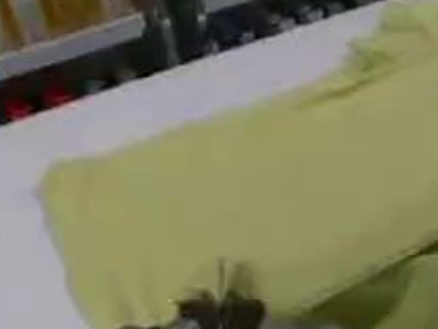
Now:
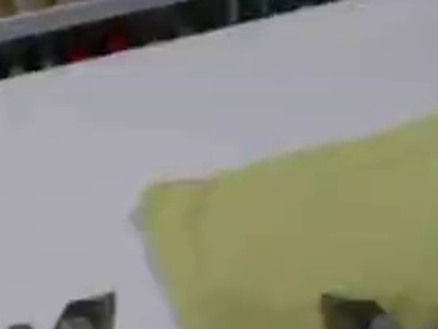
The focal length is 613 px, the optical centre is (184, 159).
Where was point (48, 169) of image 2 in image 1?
out of view
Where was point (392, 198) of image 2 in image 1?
[361, 276]
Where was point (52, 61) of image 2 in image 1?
out of view
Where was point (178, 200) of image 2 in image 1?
[105, 300]
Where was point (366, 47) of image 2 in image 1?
[312, 83]
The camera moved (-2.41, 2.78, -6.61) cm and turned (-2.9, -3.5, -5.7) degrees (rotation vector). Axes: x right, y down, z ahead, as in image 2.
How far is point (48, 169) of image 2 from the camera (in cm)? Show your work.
Same point in image 1: out of view, so can't triangulate
Depth ≈ 45.6 cm
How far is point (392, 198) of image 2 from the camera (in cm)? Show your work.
Same point in image 1: (361, 276)
Lens distortion: small
Corrected for the turn = (361, 276) rotated by (2.9, 3.5, 5.7) degrees = (389, 265)
Disparity in y = 265 - 198 = 67 px
Pixels from centre = 265 - 159 = 106 px
Depth = (focal length * move down - pixels from centre * move ahead) / disparity = (613 * 2.78 - 106 * (-6.61)) / 67 = (1704.14 - (-700.66)) / 67 = 2404.8 / 67 = 35.9 cm
